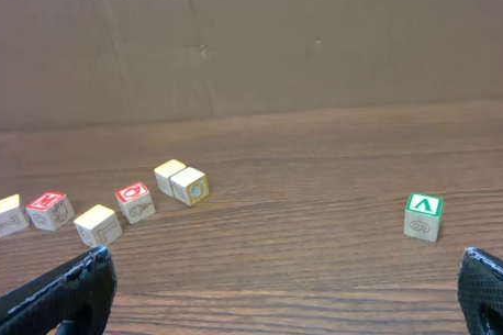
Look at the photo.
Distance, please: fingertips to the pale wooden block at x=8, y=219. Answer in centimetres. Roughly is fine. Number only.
43

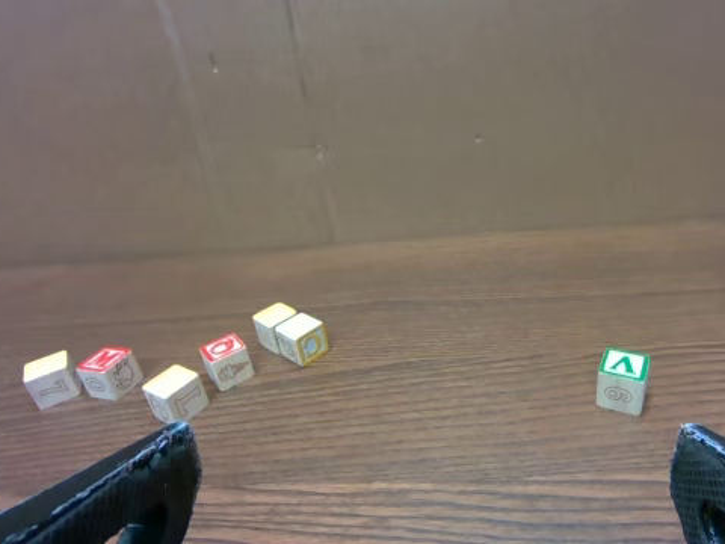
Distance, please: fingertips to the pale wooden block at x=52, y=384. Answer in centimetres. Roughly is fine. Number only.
43

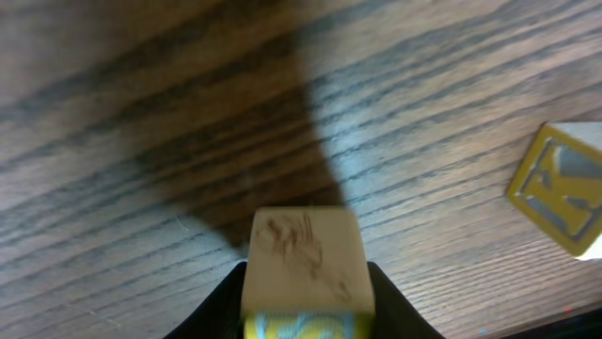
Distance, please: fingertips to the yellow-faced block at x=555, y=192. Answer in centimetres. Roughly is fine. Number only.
8

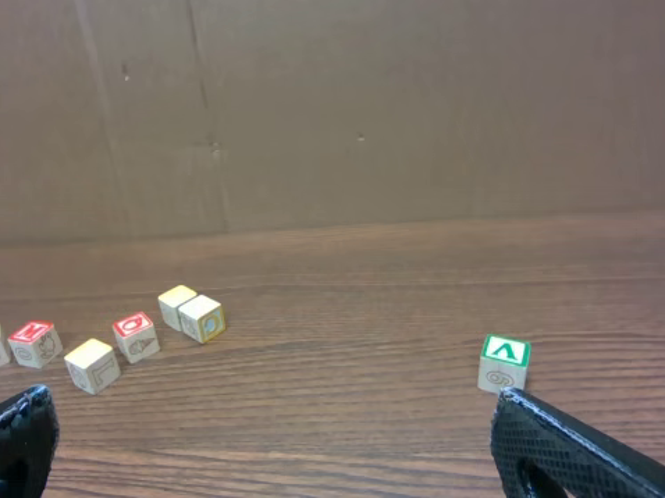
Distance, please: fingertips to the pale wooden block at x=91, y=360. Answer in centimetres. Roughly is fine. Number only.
32

